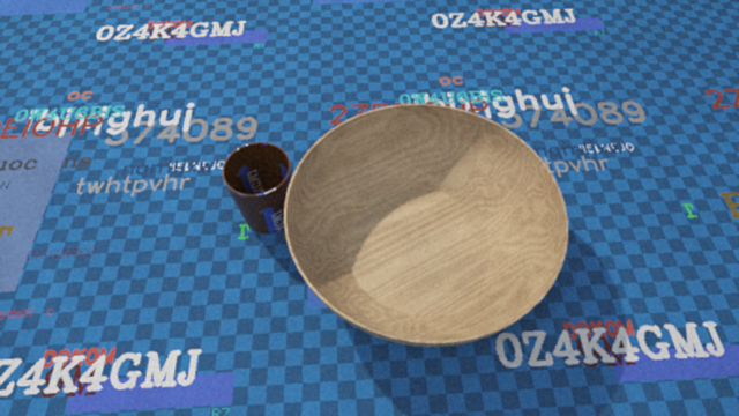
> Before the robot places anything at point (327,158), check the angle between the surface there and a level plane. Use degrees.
67
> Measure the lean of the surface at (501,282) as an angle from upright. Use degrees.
46
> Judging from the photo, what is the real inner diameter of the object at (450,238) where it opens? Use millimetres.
198
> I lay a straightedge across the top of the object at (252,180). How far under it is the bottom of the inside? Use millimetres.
56
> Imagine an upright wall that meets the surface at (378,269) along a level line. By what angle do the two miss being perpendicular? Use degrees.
0
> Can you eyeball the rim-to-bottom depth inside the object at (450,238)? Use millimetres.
62
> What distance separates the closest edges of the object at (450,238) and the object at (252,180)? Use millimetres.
6
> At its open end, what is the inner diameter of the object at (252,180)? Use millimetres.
50
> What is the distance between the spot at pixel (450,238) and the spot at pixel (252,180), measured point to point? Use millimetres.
176
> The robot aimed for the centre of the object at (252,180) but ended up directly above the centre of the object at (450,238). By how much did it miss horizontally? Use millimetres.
132
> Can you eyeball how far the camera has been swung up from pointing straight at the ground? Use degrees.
33
